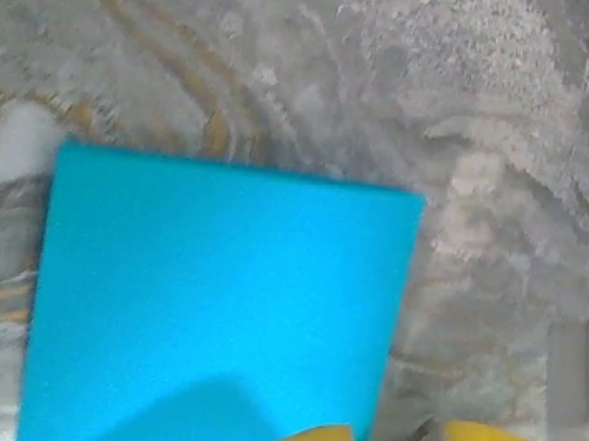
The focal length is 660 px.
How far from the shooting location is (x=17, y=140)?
0.142 metres

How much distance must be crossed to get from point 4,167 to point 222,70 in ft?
0.172

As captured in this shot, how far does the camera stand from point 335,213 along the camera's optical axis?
0.551 feet

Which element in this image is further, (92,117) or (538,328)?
(538,328)

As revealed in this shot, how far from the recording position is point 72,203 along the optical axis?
145mm

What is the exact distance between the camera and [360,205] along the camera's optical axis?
171mm

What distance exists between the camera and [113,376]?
158 mm

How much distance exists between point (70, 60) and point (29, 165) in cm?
2.4

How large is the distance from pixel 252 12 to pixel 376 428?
13.2 cm

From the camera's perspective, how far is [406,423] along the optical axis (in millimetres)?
216

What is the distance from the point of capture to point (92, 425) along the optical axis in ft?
0.521

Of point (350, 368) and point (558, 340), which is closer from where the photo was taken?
point (558, 340)

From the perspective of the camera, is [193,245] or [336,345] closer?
[193,245]

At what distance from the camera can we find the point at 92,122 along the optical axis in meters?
0.149

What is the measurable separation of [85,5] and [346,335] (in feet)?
0.344

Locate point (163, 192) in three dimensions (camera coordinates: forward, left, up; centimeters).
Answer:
(15.0, 2.8, 0.6)

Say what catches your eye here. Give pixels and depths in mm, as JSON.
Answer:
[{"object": "paper", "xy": [202, 328], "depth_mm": 162}]

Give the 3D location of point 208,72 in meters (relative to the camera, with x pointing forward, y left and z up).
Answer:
(0.160, 0.020, 0.035)
